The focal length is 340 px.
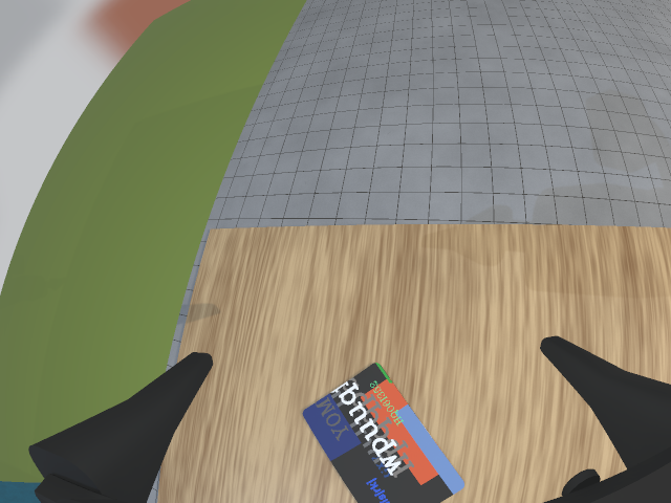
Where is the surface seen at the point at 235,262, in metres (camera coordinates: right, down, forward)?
(-0.073, 0.008, 0.239)

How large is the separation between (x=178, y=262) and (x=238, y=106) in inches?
41.26

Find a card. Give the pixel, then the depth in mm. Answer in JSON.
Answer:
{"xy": [381, 443], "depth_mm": 159}

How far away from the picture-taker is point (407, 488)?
14.4 centimetres

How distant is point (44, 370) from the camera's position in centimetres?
171.2

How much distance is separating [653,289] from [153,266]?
1.891 metres

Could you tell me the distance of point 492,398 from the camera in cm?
15.1

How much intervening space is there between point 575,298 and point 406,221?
11.3 centimetres

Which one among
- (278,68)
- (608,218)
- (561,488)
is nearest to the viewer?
(561,488)

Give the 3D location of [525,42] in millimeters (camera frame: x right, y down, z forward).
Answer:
(175, -193, 237)

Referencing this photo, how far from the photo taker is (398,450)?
0.155m

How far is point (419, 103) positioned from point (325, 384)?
21.4 centimetres

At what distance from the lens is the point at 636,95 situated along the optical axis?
181 mm

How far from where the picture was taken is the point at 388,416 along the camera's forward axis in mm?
164

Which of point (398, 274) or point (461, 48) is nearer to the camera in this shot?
point (398, 274)

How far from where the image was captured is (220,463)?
0.182 metres

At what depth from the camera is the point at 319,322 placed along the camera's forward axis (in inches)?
7.86

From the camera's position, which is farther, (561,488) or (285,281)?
(285,281)
